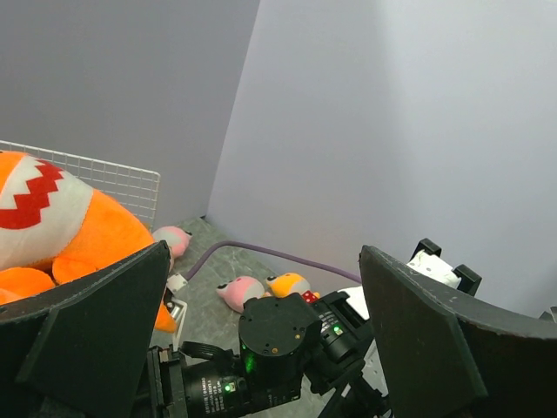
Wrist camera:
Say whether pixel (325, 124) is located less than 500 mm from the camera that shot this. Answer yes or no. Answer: no
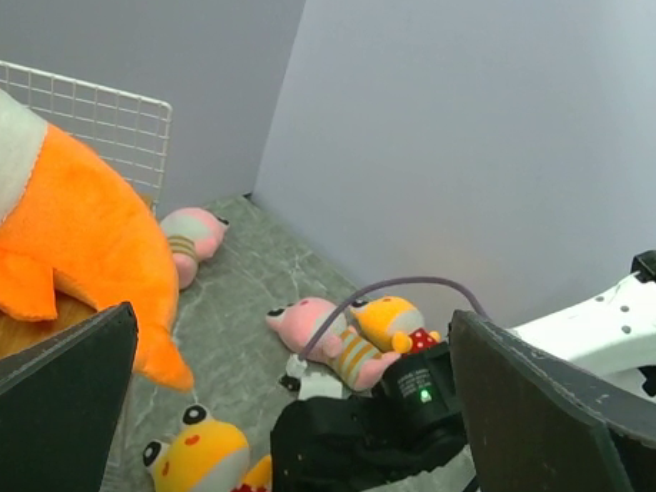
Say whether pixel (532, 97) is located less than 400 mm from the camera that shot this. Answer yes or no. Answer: no
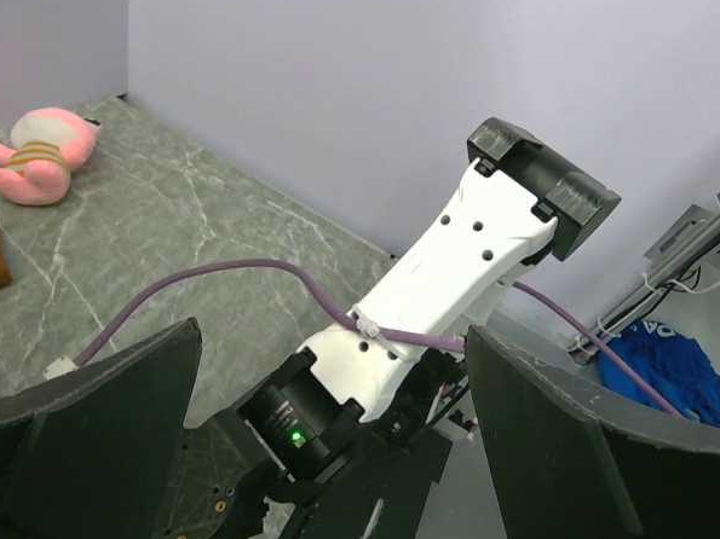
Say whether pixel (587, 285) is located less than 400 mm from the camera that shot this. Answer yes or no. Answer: no
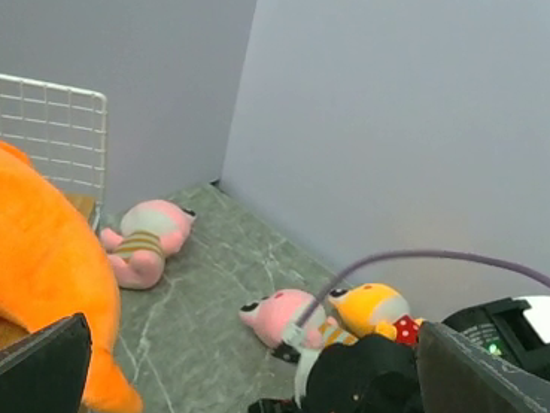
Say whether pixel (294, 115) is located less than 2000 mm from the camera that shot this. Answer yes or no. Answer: yes
